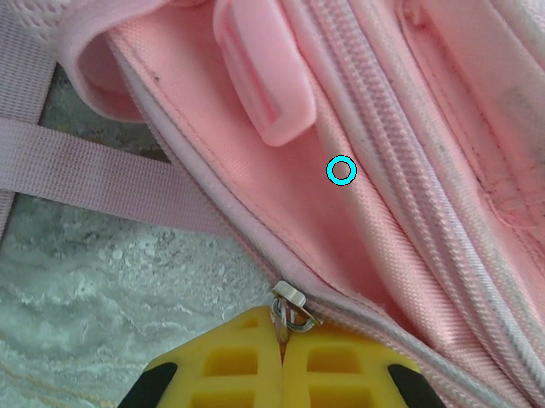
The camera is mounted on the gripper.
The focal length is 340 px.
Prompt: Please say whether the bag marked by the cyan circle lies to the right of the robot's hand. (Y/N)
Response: Y.

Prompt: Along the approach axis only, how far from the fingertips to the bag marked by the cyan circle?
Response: That'd be 0.006m.

